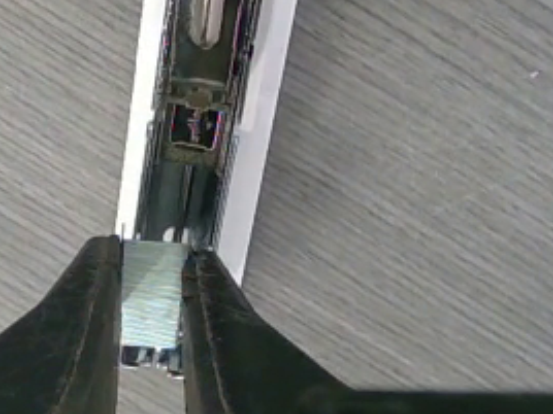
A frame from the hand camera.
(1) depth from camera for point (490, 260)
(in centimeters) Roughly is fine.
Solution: Approximately 19 centimeters.
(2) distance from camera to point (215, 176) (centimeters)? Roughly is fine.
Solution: Approximately 15 centimeters.
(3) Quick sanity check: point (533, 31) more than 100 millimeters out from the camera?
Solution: Yes.
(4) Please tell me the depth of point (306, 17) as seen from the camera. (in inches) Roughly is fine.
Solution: Approximately 7 inches.
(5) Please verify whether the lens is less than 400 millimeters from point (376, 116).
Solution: Yes.
